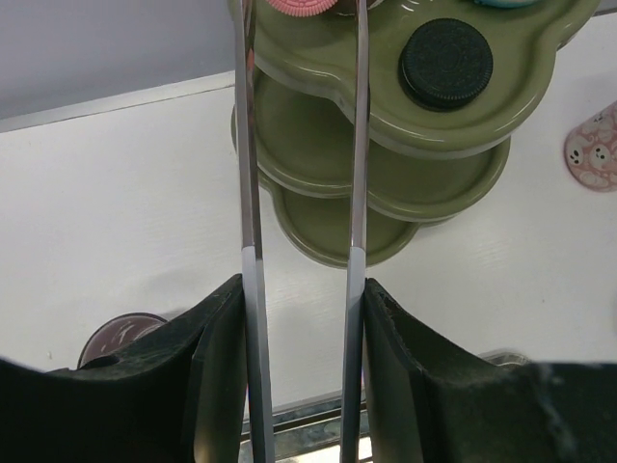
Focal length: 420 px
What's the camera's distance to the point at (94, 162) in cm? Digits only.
45.6
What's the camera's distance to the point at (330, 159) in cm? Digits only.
32.2
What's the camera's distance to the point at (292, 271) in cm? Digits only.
44.0
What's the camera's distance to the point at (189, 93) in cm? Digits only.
47.7
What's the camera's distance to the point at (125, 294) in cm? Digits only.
42.8
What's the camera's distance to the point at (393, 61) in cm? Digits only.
21.6
